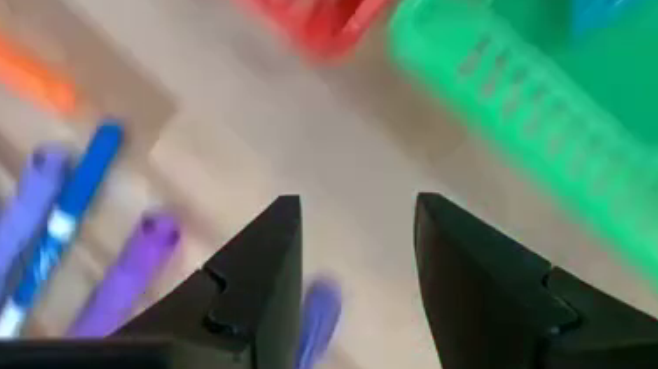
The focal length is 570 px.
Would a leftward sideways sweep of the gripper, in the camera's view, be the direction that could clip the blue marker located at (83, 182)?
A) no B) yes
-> B
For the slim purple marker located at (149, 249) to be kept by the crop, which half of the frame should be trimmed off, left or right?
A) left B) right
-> B
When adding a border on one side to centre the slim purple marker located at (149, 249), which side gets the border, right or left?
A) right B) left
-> B
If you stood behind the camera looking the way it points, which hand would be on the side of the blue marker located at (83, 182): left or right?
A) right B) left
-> B
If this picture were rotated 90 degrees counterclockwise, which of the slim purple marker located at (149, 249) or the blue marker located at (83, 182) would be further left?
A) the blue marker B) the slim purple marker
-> A
